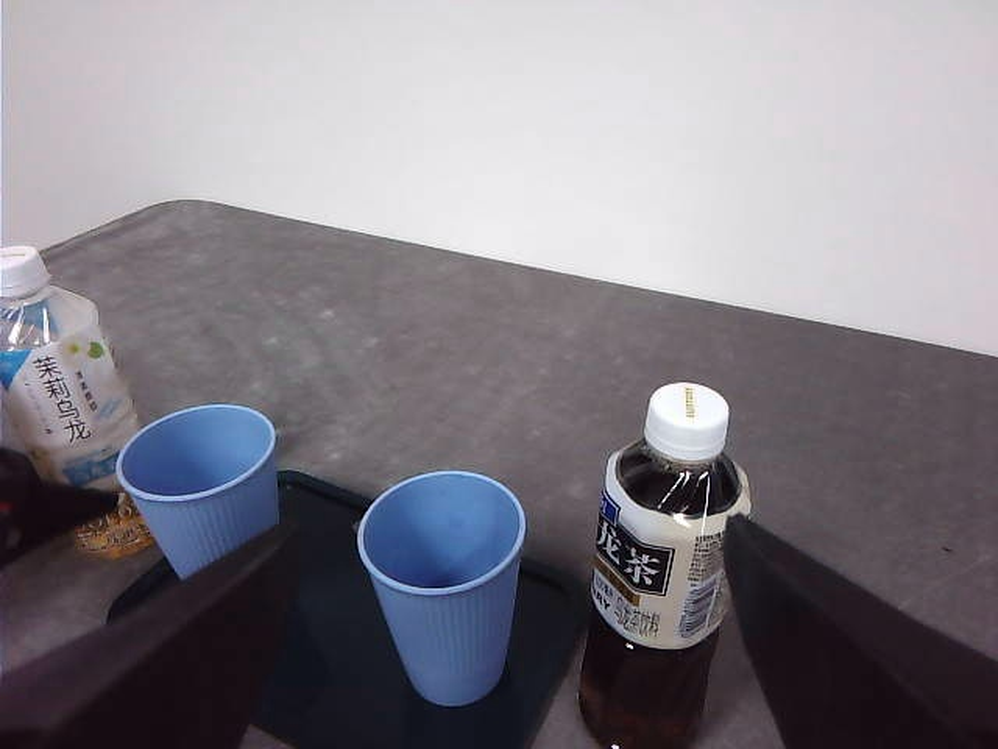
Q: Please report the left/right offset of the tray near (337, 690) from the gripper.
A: 9.7 cm left
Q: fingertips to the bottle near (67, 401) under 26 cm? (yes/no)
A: No
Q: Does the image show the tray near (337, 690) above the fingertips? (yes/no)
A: No
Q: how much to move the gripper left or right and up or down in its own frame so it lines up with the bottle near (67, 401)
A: 25.2 cm left and 8.9 cm down
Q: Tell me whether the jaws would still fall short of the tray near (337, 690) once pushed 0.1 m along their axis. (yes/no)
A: Yes
